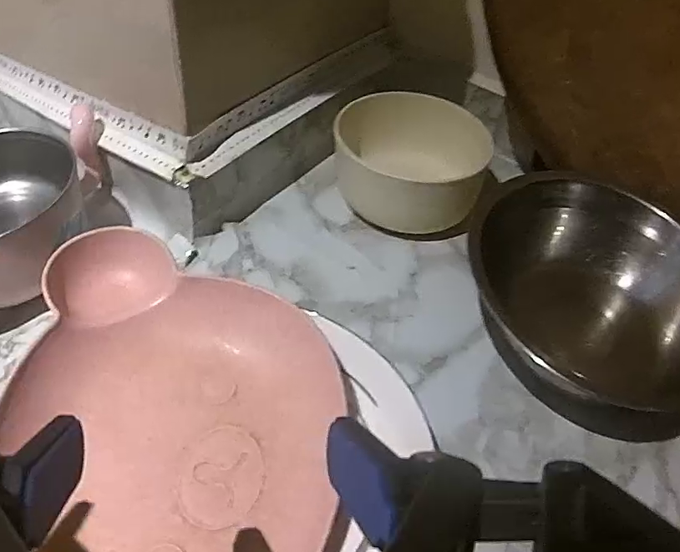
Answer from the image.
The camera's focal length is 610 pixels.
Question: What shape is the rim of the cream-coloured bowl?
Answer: Round

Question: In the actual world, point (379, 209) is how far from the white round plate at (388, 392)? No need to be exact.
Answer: Approx. 149 millimetres.

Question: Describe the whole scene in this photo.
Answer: A pink animal-shaped plate rests on a white plate on a marble-patterned counter, with dark gripper fingers at the bottom edge. A cream bowl and a shiny metal bowl sit to the right, and a pink cup with a metallic inside is at the left. A wall corner with a decorative trim stands behind them.

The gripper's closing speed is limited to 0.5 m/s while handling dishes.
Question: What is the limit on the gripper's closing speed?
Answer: 0.5 m/s

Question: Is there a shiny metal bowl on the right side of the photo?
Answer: Yes, there is.

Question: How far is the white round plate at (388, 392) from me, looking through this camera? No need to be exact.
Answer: Approx. 307 millimetres.

